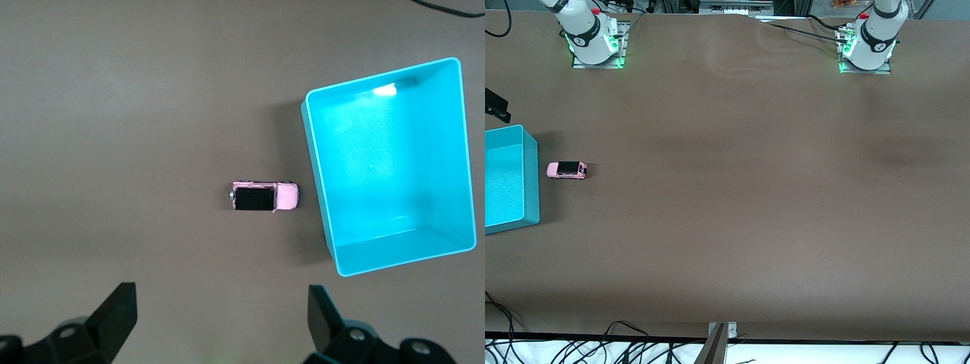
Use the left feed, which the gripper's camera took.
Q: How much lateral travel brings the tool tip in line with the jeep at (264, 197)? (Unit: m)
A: Right 0.051 meters.
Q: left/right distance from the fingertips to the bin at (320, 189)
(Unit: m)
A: Right 0.150 meters.
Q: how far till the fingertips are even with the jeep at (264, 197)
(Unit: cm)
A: Approx. 38.0 centimeters.
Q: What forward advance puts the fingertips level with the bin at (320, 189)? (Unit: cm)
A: Approx. 35.7 centimeters.
